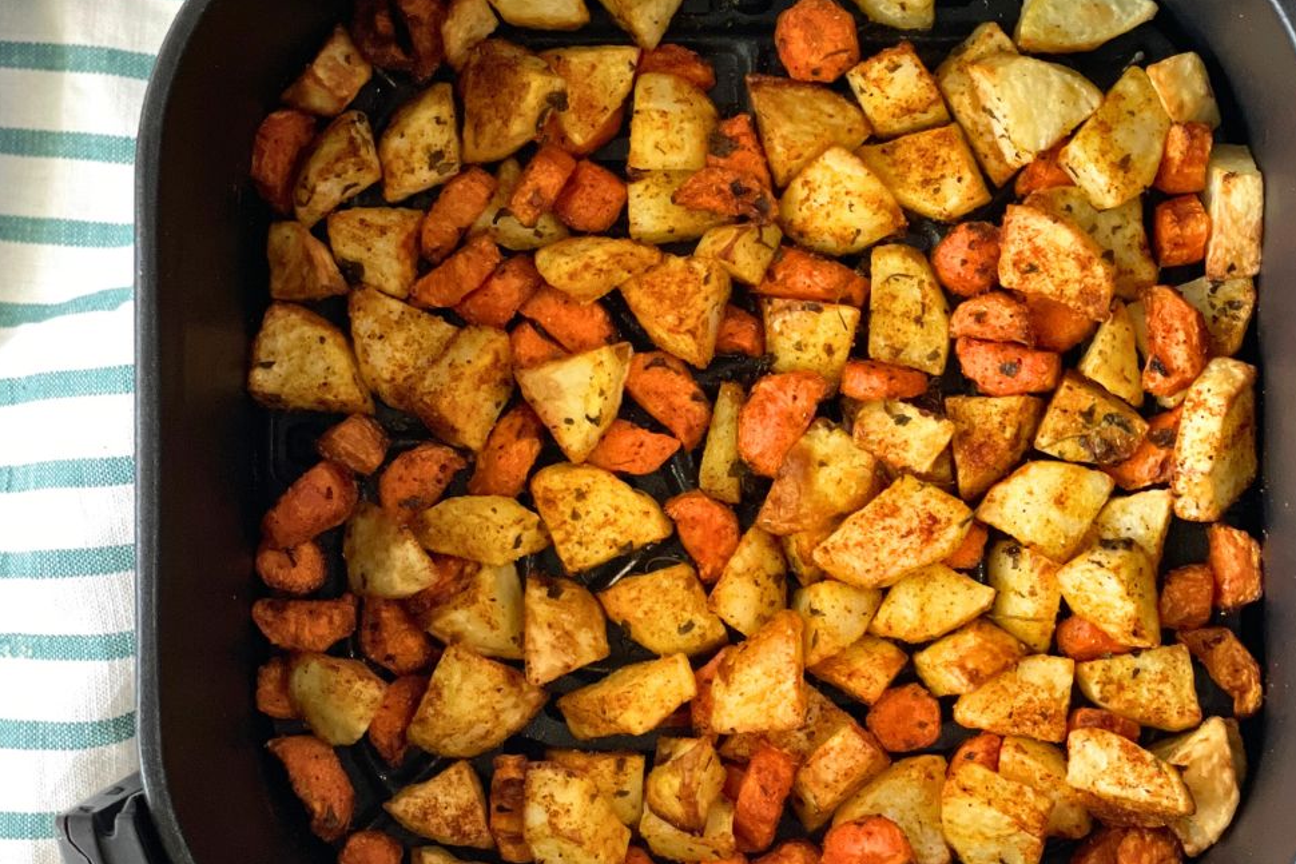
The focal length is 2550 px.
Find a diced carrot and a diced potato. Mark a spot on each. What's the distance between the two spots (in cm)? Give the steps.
Diced carrot: at (1008, 366), depth ≈ 54.2 cm
Diced potato: at (1216, 441), depth ≈ 52.9 cm
Gap across the image ≈ 4.5 cm
Depth gap = 54.2 - 52.9 = 1.3 cm
Straight-line distance = √(gap across the image² + depth gap²) = √(4.5² + 1.3²) = 4.7 cm
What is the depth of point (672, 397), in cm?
54.6
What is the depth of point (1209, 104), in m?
0.544
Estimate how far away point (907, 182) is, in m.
0.549
